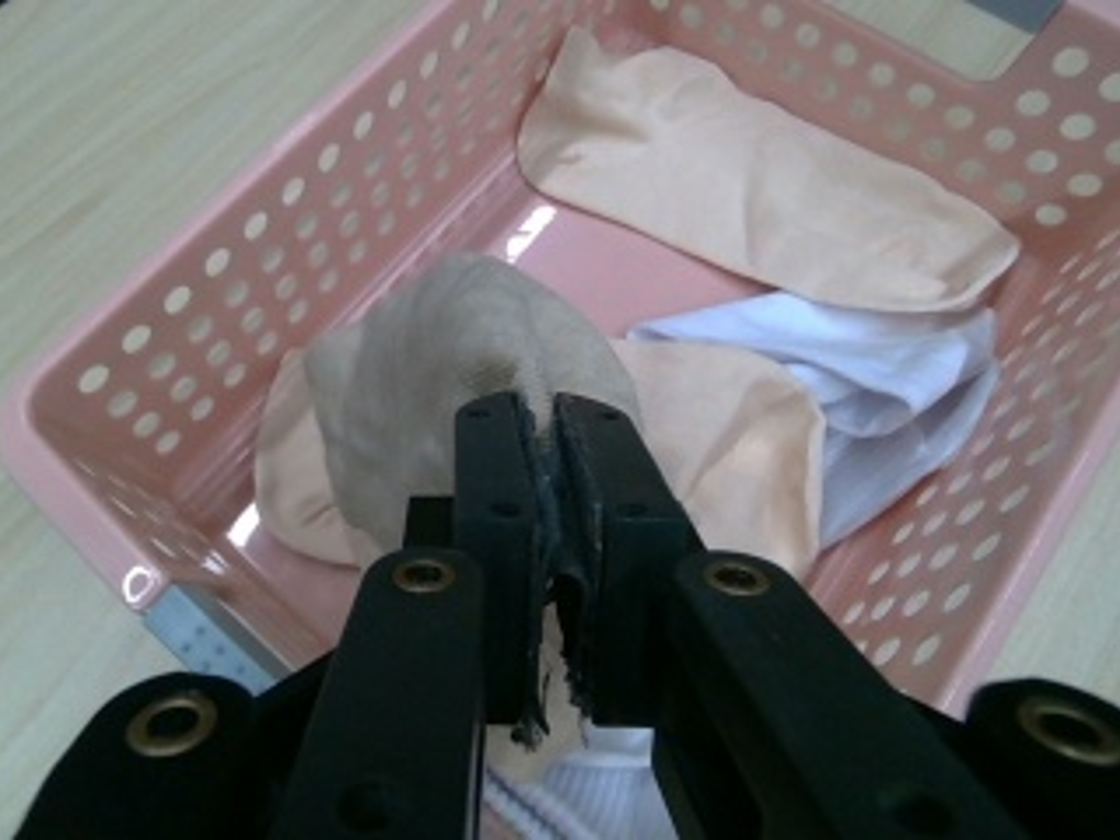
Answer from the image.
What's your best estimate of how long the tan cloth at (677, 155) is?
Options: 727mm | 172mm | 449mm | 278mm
172mm
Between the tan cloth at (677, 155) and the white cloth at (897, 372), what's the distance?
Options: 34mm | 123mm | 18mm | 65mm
123mm
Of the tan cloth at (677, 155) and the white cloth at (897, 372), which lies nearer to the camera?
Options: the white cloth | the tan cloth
the white cloth
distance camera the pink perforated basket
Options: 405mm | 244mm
244mm
